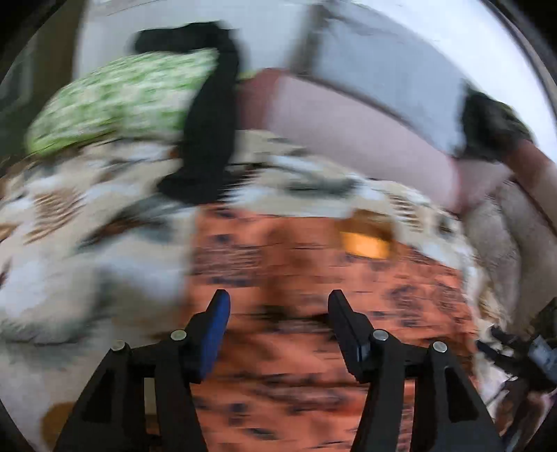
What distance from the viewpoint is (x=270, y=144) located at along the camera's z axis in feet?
1.40

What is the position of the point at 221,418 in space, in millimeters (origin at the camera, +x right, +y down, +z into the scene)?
(-46, 147, 124)

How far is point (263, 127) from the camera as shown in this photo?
1.462 feet

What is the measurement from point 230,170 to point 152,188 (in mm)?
133

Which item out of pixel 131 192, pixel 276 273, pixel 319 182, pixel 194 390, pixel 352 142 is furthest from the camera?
pixel 352 142

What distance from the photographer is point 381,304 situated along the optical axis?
236mm

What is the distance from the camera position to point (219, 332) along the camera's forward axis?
91 millimetres

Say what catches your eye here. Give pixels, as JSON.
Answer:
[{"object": "leaf-print blanket", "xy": [70, 278]}]

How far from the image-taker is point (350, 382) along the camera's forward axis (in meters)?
0.16

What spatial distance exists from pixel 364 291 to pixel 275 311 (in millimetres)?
124

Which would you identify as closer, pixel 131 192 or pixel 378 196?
pixel 131 192

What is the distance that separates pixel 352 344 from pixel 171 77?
1.443 ft

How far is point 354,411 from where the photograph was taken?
141 mm

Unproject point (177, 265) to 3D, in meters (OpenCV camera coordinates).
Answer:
(-0.106, 0.028, 0.210)

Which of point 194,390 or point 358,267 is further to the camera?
point 358,267

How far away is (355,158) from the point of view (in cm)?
48.2

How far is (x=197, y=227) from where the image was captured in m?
0.25
